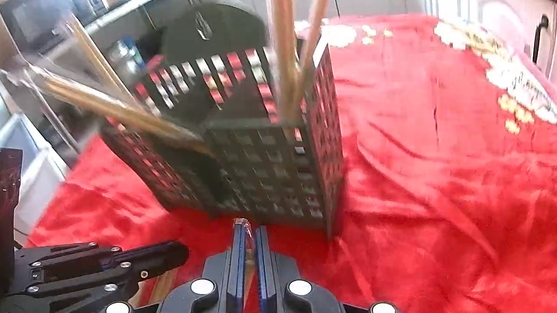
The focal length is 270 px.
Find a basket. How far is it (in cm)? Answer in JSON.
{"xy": [272, 170], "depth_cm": 16.0}
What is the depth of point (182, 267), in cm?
21.2
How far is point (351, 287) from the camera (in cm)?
15.7
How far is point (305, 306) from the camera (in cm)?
7.1
